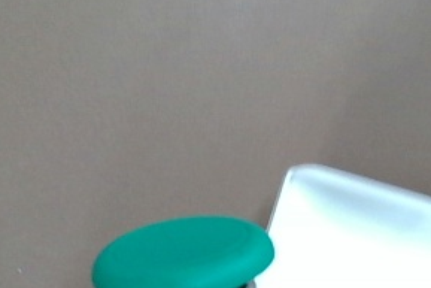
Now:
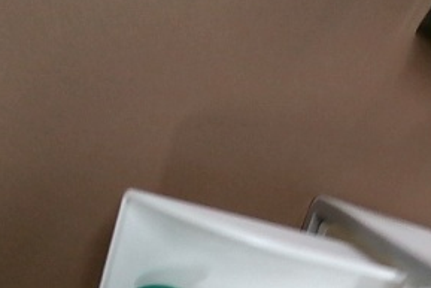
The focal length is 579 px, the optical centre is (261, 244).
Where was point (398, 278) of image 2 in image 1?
out of view
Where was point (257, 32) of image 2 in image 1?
[418, 20]
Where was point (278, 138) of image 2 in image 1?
out of view
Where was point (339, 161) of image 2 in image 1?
out of view
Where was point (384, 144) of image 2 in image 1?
out of view
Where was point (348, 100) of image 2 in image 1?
out of view
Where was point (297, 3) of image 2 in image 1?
out of view
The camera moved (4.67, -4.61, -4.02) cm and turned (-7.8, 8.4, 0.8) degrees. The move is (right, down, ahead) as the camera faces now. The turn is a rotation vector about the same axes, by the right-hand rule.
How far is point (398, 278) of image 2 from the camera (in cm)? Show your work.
Match in image 1: out of view, so can't triangulate
Depth by eye ≈ 31.5 cm
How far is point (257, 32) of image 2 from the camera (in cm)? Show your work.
Match in image 1: (418, 20)
Lens distortion: small
Without the rotation = (418, 20) rotated by (7.8, -8.4, -0.8) degrees = (333, -70)
Disparity in y = -70 - 32 = -102 px
Pixels from centre = -70 - 244 = -314 px
Depth = (focal length × move down - pixels from centre × move ahead) / disparity = (579 × (-4.61) - (-314) × (-4.02)) / (-102) = (-2669.19 - 1262.28) / (-102) = -3931.47 / (-102) = 38.5 cm
